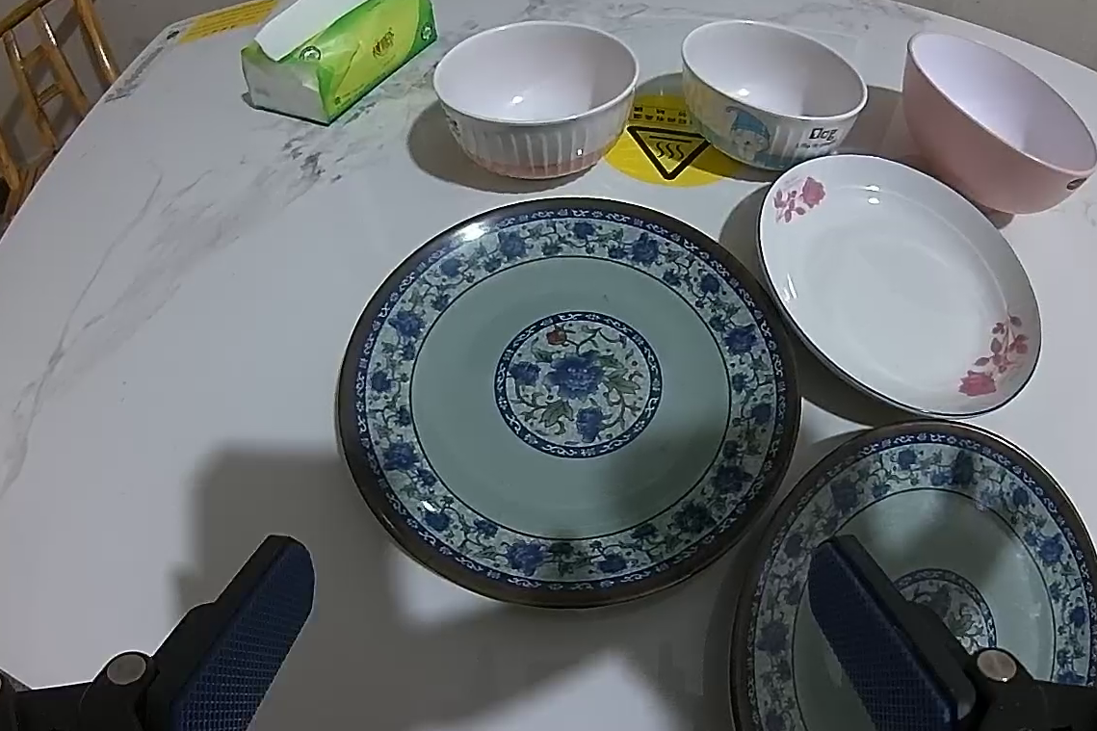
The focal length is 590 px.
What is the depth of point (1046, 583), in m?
0.19
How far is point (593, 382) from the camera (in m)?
0.26
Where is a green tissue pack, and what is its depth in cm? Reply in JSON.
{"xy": [348, 33], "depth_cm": 35.3}
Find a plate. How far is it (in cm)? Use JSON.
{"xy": [572, 403], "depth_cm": 25.6}
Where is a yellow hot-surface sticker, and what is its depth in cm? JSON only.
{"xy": [658, 146], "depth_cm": 34.9}
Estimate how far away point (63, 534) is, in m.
0.23
